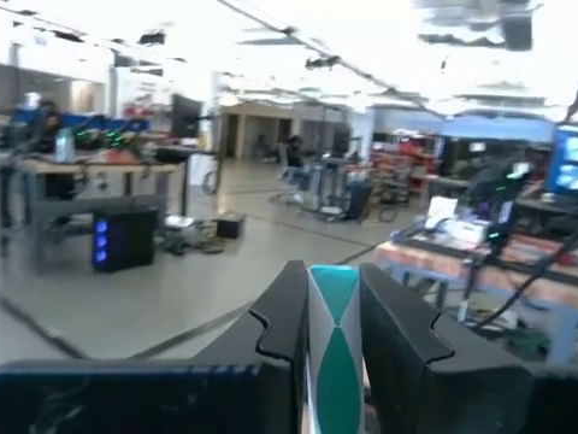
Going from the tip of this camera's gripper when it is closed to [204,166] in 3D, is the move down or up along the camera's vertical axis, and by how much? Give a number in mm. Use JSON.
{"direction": "up", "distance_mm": 721}

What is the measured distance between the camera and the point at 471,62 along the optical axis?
199.68 inches

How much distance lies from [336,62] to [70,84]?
3.57 metres

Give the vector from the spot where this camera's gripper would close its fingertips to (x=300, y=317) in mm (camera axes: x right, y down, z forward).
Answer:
(-10, -1, -35)

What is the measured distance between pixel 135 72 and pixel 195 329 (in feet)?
13.49

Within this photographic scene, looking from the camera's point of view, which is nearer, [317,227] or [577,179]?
[577,179]

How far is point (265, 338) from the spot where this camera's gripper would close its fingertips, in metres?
0.05

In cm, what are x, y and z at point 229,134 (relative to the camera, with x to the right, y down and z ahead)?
(-90.6, -125.3, 597.1)

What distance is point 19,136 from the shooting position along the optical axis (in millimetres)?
3171

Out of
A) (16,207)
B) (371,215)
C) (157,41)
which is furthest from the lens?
(371,215)

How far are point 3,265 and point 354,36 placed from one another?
4.68 metres

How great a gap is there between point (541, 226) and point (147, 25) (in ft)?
16.36

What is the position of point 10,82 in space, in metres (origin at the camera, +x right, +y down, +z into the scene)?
(-3.485, -1.677, 4.905)

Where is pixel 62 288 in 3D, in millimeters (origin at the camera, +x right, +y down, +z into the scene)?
(-1649, 522, 2841)

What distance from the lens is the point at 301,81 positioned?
5.63 metres

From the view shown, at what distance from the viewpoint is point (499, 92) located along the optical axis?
512.3cm

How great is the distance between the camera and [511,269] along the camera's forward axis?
1366 mm

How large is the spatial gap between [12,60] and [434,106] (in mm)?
5576

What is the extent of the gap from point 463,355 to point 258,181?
625.9cm

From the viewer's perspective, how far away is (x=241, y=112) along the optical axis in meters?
5.98

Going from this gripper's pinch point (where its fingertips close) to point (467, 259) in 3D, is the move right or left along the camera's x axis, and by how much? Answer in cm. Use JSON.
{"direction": "right", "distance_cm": 64.7}

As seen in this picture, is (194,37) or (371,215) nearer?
(194,37)

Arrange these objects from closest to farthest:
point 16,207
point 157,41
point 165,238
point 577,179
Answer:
point 577,179 < point 16,207 < point 165,238 < point 157,41

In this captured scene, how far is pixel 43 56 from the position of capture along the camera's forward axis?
4965 millimetres

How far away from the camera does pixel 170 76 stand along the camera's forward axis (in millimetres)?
5436

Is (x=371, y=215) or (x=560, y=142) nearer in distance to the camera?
(x=560, y=142)

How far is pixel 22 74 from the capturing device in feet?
16.16
